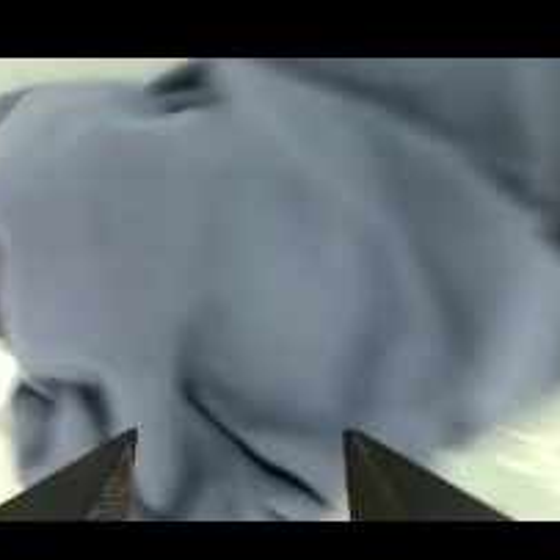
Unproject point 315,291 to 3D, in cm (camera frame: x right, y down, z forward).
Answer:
(1.5, 0.5, 27.5)

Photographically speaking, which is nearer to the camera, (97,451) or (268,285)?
(97,451)

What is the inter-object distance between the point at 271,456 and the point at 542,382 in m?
0.121

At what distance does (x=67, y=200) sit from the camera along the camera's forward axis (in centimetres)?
28.5

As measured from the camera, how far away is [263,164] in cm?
27.2

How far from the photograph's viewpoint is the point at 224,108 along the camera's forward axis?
273 millimetres

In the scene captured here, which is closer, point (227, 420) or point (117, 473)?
point (117, 473)

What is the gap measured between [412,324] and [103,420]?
6.12 inches

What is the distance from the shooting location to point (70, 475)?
5.82 inches

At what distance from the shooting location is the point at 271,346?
11.10 inches

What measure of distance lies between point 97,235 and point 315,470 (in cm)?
14.7

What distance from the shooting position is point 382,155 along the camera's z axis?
26.4 cm

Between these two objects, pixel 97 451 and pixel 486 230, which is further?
pixel 486 230

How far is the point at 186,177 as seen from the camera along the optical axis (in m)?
0.276

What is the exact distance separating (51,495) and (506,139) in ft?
0.666

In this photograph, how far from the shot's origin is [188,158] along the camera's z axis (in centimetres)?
27.5

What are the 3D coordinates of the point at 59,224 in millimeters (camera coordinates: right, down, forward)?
(-102, -26, 287)

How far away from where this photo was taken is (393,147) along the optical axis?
0.264 m

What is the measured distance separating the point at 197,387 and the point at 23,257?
0.336 feet

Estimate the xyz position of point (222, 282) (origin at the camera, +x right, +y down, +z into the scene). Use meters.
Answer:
(-0.026, 0.001, 0.282)

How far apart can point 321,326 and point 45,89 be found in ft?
0.539
